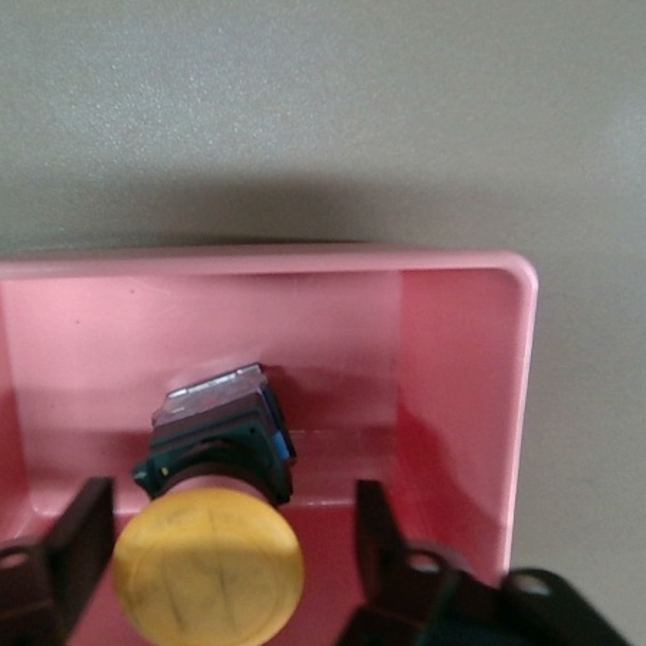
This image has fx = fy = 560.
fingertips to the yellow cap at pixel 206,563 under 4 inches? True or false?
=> true
